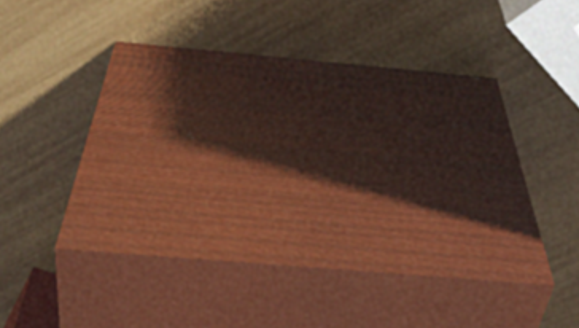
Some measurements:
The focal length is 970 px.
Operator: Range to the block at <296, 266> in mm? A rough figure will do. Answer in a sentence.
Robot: I'd say 162 mm.
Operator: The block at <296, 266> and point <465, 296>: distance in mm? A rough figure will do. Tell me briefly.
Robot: Straight line: 30 mm.
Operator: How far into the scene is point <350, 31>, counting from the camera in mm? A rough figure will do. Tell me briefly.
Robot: About 206 mm from the camera.
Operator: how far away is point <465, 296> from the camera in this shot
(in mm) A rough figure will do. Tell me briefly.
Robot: 166 mm, roughly.
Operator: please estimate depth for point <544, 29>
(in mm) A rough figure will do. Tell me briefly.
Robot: Depth: 133 mm.
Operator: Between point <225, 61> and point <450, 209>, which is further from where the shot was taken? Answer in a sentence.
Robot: That's point <225, 61>.
